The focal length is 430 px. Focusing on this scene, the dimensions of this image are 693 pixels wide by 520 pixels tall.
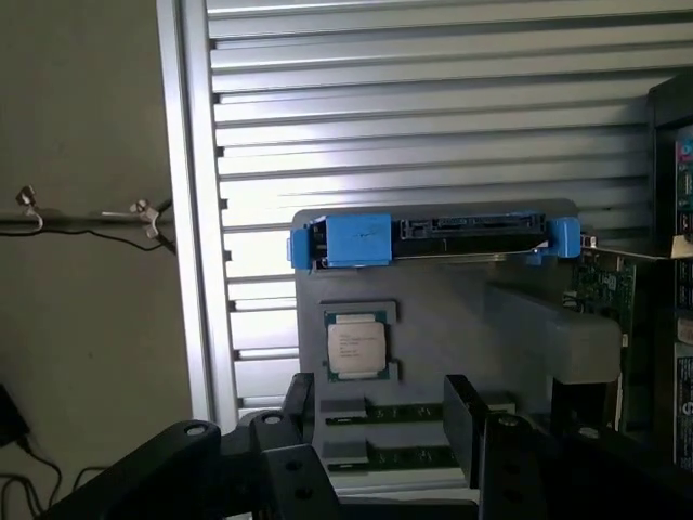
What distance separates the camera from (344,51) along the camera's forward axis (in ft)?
1.05

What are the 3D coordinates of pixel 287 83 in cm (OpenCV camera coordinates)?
(-4.4, -13.7, 32.2)

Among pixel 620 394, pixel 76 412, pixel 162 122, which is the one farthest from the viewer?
pixel 76 412

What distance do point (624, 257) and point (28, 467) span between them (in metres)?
1.58

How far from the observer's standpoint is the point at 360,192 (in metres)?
0.33

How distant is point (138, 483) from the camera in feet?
0.26

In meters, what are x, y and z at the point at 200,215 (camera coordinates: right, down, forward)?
(-0.113, -0.039, 0.331)

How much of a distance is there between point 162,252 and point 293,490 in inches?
46.44

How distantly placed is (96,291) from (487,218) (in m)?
1.24

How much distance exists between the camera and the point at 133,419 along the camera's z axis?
1.20 meters

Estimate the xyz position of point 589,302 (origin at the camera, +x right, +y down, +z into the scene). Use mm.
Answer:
(162, 25, 280)

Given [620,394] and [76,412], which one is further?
[76,412]

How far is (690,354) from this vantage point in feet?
1.04

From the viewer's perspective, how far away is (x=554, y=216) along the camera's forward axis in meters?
0.33

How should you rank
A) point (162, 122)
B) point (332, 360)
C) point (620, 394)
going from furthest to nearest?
point (162, 122) → point (332, 360) → point (620, 394)

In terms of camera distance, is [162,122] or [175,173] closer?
[175,173]

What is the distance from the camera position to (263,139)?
326mm

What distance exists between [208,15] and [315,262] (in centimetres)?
25.0

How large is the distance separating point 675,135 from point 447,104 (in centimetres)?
16.4

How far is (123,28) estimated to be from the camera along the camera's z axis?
1.10 metres

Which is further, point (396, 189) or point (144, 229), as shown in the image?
point (144, 229)

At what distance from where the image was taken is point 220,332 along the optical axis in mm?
338

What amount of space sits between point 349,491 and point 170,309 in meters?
0.95
